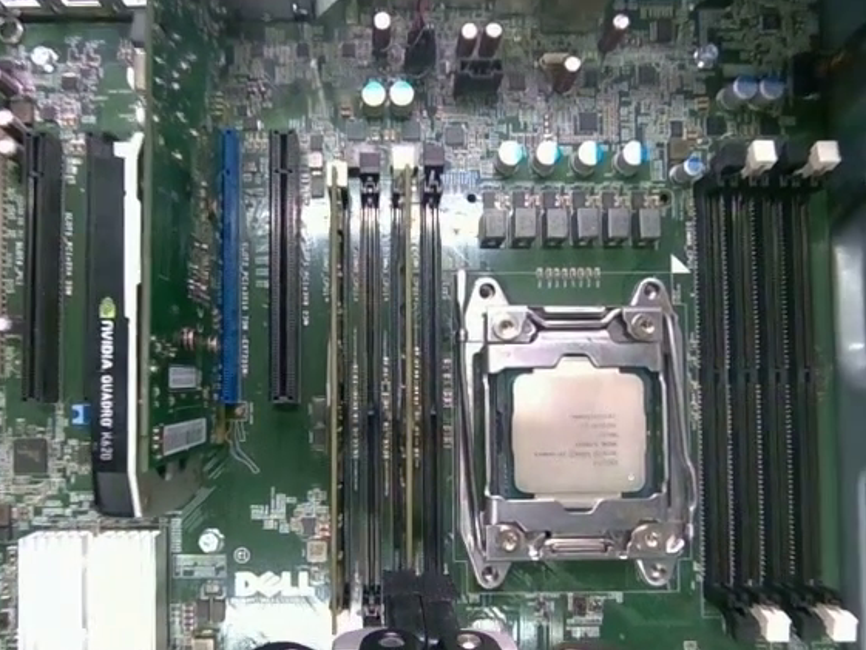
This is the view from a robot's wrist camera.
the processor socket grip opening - 1.7 in
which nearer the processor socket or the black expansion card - The black expansion card
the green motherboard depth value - 8.0 in
